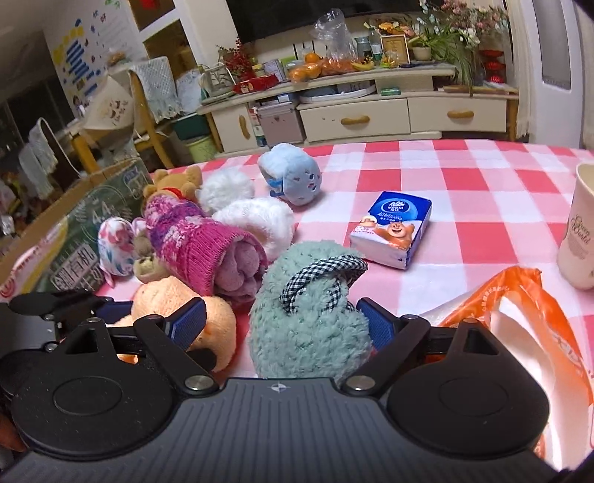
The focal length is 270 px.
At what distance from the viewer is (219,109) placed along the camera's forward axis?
4.678 ft

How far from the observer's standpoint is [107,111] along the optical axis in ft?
4.225

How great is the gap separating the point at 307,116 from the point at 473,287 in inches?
50.27

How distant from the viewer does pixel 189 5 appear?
1.256 meters

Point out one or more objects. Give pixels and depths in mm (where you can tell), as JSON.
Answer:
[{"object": "red-checked cloth", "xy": [463, 185], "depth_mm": 271}, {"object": "teal fuzzy pouch", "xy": [310, 312]}]

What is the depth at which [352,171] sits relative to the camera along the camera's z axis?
360 mm

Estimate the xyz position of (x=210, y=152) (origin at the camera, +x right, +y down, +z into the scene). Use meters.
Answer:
(-0.465, -0.528, 1.706)

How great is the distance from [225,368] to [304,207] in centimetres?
20.1

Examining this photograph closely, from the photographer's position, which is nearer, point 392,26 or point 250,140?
point 392,26

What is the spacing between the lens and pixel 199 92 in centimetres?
159.5

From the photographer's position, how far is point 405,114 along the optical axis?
1.124 meters

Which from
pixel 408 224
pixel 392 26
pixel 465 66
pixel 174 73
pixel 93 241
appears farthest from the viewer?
pixel 174 73

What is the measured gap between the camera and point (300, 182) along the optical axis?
0.306 metres

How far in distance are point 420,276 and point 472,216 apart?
0.100 metres

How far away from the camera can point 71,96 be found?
6.751 feet

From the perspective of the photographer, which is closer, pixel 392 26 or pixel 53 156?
pixel 392 26

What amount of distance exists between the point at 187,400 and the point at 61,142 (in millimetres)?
1956

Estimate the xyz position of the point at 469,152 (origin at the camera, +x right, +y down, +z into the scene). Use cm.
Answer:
(27.2, -11.8, 32.2)
